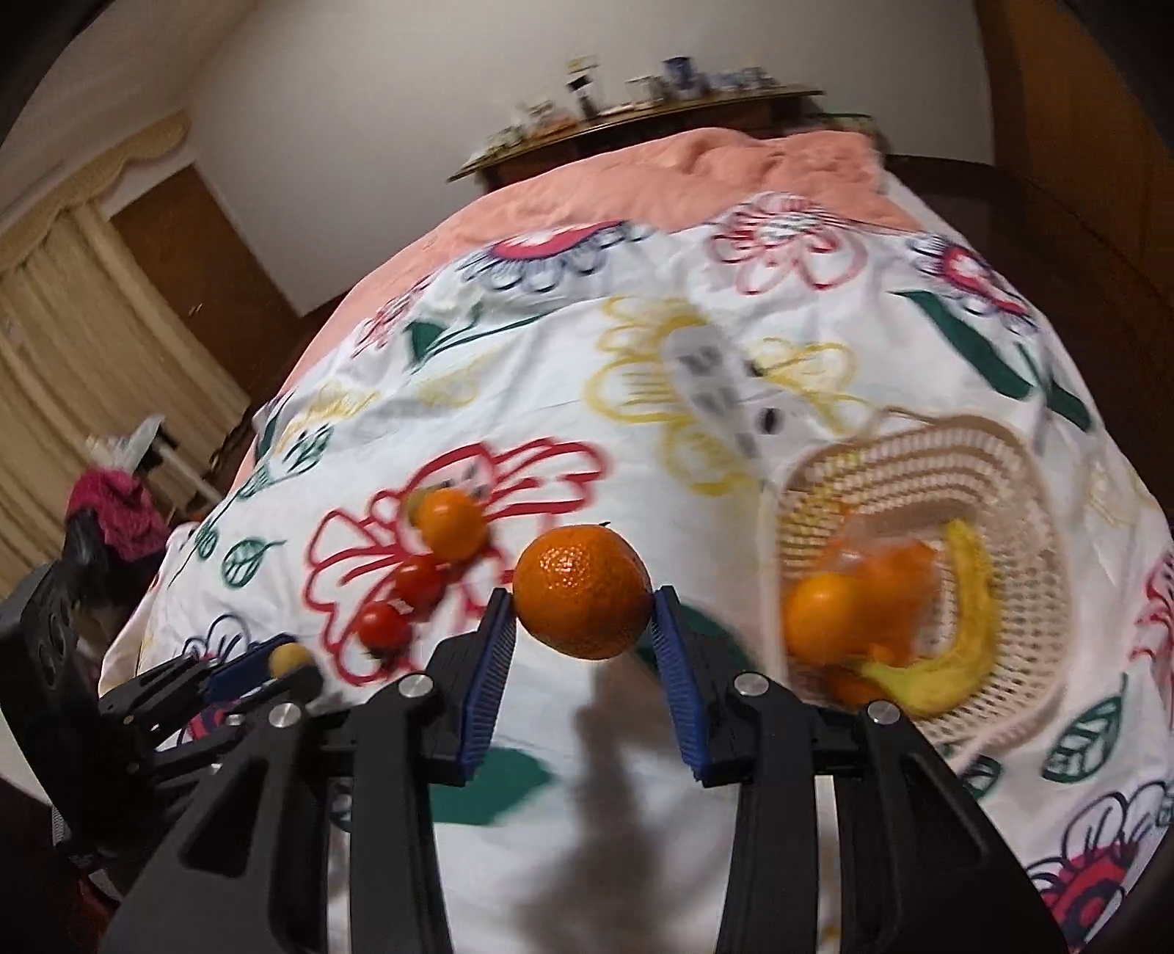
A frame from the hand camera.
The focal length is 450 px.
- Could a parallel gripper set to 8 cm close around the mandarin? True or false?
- True
